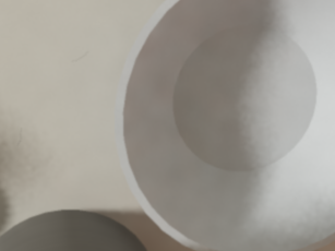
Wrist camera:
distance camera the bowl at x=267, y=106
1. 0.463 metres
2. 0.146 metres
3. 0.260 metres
3
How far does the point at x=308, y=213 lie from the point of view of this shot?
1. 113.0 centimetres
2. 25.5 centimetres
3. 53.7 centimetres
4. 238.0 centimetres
2
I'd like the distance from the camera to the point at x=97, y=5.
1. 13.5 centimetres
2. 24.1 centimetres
2
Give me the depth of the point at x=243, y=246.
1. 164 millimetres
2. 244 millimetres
2
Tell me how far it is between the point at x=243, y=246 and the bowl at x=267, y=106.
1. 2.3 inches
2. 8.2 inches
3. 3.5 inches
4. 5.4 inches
1
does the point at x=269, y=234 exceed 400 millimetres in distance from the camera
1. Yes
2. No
2
